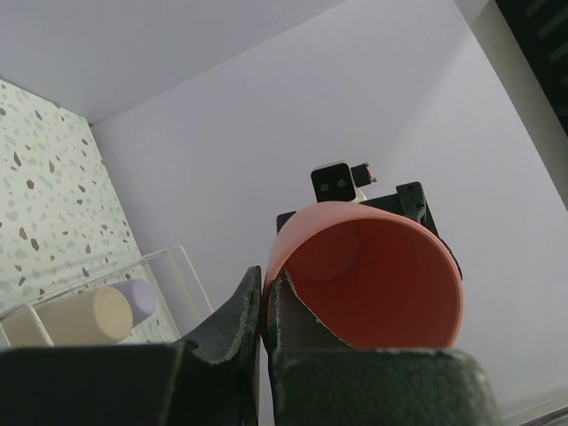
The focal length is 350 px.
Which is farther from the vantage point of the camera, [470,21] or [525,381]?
[470,21]

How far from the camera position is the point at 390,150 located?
80.3cm

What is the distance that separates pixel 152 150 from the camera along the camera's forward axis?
34.04 inches

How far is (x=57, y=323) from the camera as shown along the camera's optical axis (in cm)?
33.6

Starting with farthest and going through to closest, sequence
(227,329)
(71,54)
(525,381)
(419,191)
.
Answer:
1. (525,381)
2. (71,54)
3. (419,191)
4. (227,329)

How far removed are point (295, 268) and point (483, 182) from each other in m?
0.72

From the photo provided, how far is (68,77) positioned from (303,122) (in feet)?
1.64

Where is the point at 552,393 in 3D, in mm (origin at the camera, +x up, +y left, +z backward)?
(-384, -568, -740)

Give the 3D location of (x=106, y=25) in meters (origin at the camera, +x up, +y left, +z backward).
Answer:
(0.337, 0.323, -0.604)

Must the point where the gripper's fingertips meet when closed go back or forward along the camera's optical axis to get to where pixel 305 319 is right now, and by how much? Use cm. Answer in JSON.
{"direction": "back", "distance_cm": 5.9}

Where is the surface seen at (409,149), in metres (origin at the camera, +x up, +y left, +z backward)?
(0.153, -0.277, -0.798)

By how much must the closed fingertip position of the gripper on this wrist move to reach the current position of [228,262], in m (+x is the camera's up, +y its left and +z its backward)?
(-0.087, 0.139, -0.683)

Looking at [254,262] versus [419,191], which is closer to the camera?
[419,191]

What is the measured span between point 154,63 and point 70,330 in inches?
24.49

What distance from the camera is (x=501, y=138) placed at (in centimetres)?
77.5

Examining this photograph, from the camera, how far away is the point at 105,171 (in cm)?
82.1

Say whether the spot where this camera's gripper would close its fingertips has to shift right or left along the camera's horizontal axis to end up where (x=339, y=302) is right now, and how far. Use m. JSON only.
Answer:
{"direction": "right", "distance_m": 0.036}

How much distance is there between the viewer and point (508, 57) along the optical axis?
2.13 meters

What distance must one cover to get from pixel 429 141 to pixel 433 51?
0.709 ft

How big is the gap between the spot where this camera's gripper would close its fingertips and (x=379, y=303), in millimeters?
64

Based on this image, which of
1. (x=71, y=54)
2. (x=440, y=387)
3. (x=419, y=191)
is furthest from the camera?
(x=71, y=54)

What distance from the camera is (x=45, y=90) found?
68.8 cm

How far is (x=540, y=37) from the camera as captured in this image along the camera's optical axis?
7.217 feet

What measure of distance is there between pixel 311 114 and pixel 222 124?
219mm

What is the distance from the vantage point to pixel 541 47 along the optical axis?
219.9 cm

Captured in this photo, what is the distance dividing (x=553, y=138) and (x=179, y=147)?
2257mm

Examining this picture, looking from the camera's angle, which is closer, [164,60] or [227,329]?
[227,329]
